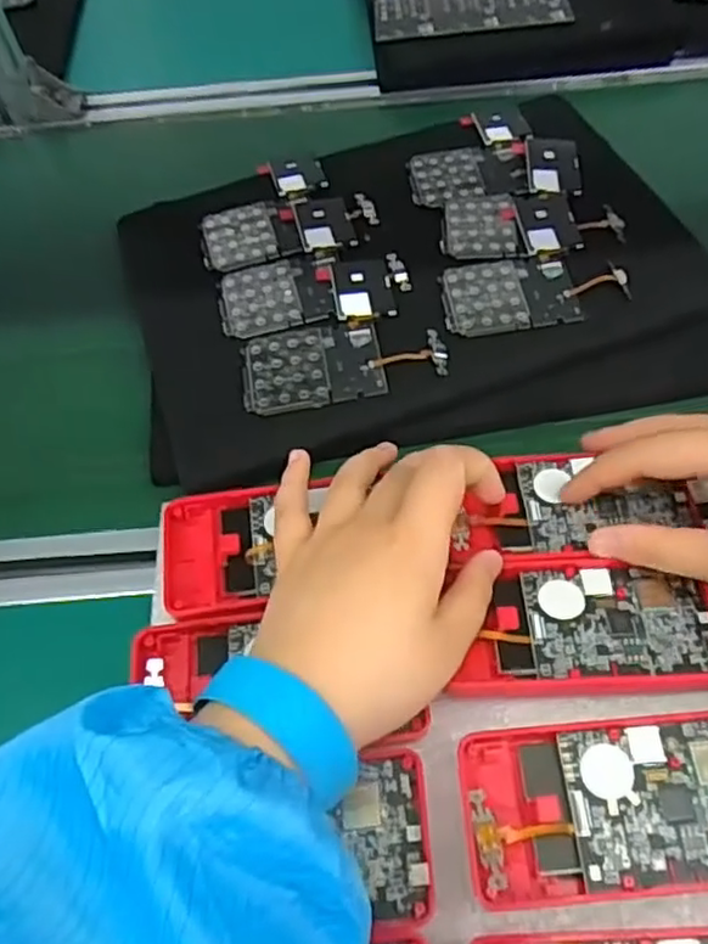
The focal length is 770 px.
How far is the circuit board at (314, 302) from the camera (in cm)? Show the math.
Opposite edges: (218, 308), (409, 278)
Real size ≈ 12.0 cm
Apparent size = sqrt((409 - 218)^2 + (308 - 278)^2) = 193 px
Depth = focal length * real size / apparent size = 770 * 12.0 / 193 = 47.9 cm
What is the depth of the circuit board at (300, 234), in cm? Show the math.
Opposite edges: (201, 246), (376, 211)
Real size ≈ 11.9 cm
Apparent size = sqrt((376 - 201)^2 + (246 - 211)^2) = 178 px
Depth = focal length * real size / apparent size = 770 * 11.9 / 178 = 51.5 cm
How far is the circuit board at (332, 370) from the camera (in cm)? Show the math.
Opposite edges: (242, 379), (445, 345)
Real size ≈ 12.0 cm
Apparent size = sqrt((445 - 242)^2 + (379 - 345)^2) = 206 px
Depth = focal length * real size / apparent size = 770 * 12.0 / 206 = 44.9 cm
